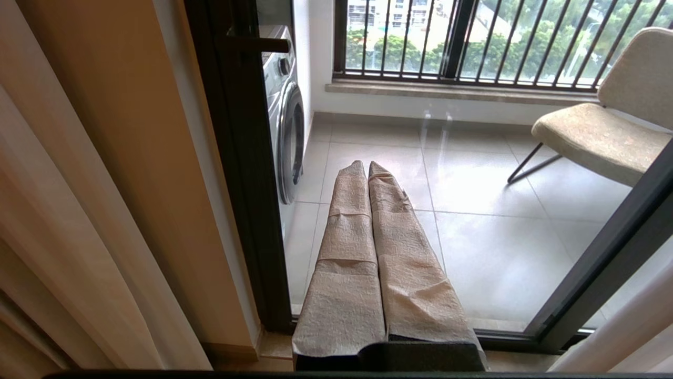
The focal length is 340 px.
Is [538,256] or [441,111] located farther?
[441,111]

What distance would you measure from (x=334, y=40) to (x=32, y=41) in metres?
1.729

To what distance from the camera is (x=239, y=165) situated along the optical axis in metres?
0.752

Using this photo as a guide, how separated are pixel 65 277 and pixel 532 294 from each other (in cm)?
152.9

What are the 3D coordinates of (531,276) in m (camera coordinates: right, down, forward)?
(0.829, 0.315, 1.455)

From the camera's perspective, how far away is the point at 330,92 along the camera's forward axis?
6.881ft

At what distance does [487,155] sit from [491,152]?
36mm

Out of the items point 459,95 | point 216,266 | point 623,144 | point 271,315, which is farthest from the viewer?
point 459,95

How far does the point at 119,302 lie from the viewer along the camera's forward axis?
2.349ft

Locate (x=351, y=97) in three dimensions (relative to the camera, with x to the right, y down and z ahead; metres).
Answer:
(0.090, -0.643, 2.111)

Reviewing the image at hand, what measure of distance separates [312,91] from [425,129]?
29.19 inches

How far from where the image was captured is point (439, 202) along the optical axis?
1.733 metres

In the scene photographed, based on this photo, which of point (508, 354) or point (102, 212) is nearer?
point (102, 212)

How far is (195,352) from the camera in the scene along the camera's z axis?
3.204 ft

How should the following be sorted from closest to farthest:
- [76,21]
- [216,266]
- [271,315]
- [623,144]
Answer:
[76,21]
[216,266]
[271,315]
[623,144]

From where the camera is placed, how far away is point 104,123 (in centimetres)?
59.1

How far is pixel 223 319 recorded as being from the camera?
1014 mm

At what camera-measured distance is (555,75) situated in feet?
6.642

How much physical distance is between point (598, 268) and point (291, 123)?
1.082 metres

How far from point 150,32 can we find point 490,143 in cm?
196.4

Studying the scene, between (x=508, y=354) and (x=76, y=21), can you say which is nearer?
(x=76, y=21)

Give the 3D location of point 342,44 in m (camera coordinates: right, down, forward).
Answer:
(0.030, -0.934, 2.015)

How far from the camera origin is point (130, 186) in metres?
0.683
